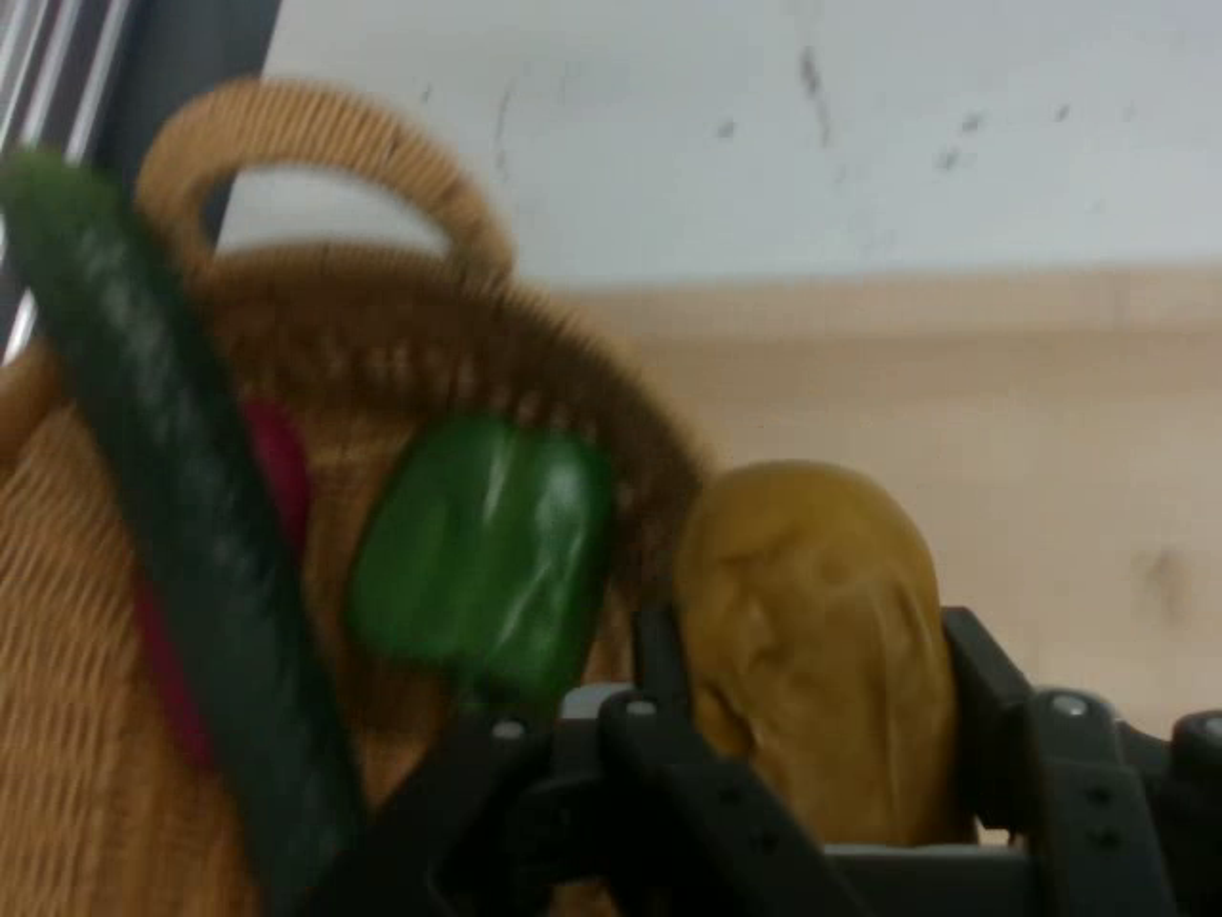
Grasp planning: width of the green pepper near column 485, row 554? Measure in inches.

2.6in

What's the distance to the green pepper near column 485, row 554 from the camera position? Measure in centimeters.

30.5cm

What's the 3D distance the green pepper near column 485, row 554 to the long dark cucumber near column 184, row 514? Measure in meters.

0.076m

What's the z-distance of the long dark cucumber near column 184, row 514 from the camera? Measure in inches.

11.5in

